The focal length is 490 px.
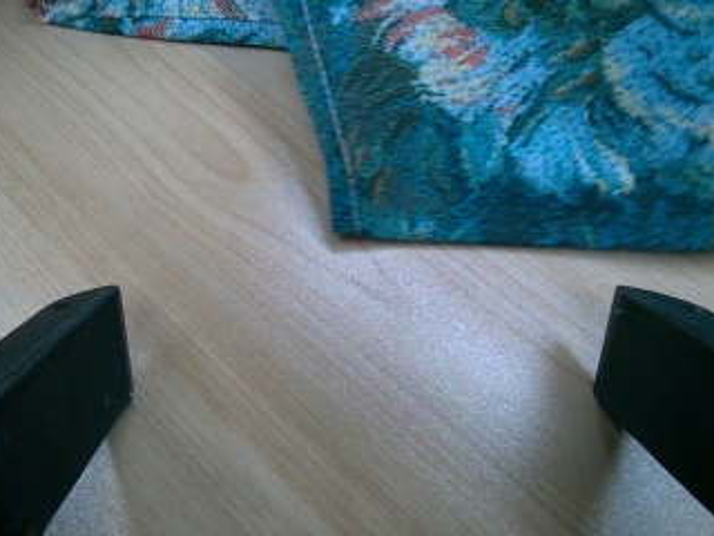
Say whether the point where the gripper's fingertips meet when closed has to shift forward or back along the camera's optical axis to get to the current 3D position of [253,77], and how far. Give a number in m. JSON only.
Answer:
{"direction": "forward", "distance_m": 0.021}

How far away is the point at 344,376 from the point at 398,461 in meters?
0.019

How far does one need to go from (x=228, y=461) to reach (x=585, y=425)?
68 millimetres

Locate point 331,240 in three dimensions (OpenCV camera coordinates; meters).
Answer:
(-0.006, -0.006, 0.111)

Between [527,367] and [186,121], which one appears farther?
[186,121]

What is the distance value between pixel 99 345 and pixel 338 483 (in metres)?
0.048

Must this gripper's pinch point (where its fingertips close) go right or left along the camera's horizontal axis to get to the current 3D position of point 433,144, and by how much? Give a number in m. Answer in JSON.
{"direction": "right", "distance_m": 0.018}

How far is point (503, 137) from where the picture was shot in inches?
4.46

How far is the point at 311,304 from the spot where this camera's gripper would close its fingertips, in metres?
0.013

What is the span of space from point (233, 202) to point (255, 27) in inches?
2.30

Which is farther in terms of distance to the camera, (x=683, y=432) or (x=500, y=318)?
(x=500, y=318)

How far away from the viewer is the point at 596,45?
122mm

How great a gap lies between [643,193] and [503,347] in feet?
0.152

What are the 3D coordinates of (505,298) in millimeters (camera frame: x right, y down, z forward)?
(32, 6, 107)

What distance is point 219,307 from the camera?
102mm

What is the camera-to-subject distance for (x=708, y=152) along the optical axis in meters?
0.112

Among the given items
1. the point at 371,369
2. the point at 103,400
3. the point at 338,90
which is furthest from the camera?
the point at 338,90

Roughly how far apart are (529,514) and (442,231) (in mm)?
58

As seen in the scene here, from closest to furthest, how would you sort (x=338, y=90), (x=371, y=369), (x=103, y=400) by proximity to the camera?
(x=103, y=400) → (x=371, y=369) → (x=338, y=90)

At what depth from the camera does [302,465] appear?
0.089 metres

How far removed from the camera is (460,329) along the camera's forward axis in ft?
0.339

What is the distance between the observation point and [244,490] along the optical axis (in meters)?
0.086

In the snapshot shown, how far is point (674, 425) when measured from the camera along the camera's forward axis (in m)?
0.072

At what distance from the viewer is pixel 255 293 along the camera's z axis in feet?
0.342

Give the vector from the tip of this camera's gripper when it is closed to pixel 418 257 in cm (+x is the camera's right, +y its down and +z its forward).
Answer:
(1.4, -0.9, -0.2)

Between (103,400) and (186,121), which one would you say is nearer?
(103,400)

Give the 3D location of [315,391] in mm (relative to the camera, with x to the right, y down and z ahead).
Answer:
(-8, 24, 95)
